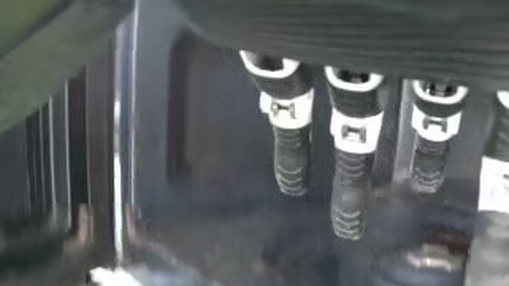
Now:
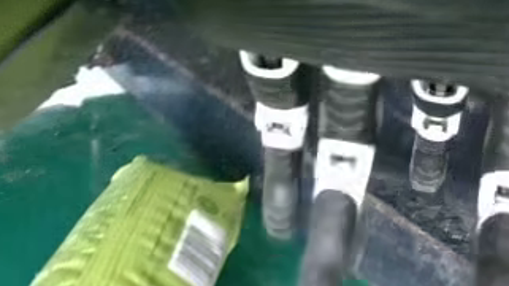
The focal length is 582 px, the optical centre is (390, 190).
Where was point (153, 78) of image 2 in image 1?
[168, 277]
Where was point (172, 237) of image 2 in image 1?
out of view
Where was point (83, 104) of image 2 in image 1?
out of view
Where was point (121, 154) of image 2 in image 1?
out of view
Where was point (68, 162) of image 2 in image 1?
out of view
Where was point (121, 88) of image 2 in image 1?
out of view
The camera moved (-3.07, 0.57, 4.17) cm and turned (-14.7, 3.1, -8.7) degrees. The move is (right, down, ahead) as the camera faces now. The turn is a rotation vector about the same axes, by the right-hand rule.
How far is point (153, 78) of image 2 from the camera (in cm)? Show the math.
In image 1: (168, 277)
Lens distortion: too large to triangulate
Estimated depth ≈ 29.7 cm
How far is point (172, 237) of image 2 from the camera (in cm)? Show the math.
In image 1: out of view, so can't triangulate
Estimated depth ≈ 16.7 cm
